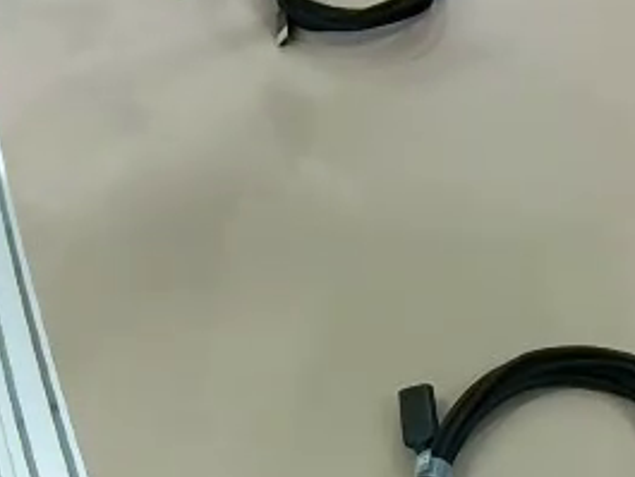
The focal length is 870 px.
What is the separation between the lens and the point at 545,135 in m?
0.54

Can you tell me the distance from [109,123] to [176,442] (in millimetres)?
264

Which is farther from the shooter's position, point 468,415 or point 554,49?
point 554,49

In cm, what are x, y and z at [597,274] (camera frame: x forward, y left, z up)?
(46.7, -15.6, -1.7)

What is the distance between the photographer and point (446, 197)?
1.694 feet

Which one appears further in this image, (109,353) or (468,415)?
(109,353)

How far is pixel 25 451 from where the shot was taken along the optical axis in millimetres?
626

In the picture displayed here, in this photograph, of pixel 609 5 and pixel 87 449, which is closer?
pixel 87 449

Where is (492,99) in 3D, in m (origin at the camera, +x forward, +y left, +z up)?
(0.565, -0.114, 0.094)

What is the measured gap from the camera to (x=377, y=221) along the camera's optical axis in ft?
1.69

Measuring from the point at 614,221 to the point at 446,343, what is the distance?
129mm

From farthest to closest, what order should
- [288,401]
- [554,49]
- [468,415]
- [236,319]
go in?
[554,49] > [236,319] > [288,401] > [468,415]

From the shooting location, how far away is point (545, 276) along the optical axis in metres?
0.47

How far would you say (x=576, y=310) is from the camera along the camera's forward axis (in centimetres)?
45.4

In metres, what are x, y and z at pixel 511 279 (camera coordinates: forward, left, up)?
(0.474, -0.107, -0.021)

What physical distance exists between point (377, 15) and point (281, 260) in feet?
0.68

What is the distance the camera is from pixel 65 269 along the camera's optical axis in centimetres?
53.3

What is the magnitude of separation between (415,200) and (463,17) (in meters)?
0.18

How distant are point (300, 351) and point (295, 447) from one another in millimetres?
57

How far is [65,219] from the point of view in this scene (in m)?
0.56

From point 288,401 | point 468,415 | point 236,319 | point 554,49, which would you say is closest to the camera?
point 468,415

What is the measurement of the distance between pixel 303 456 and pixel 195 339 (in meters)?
0.10

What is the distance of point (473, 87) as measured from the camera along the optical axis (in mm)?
574
